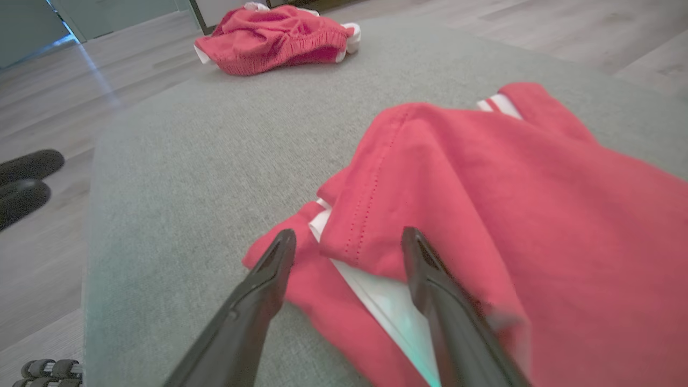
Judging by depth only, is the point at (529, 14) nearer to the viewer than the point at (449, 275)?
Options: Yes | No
No
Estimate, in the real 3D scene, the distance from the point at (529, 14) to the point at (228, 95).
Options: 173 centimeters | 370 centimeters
173 centimeters
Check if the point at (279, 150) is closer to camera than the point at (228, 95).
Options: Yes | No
Yes
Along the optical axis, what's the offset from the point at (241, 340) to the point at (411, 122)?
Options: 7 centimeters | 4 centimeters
7 centimeters
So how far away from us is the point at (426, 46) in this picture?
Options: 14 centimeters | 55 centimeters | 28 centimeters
28 centimeters
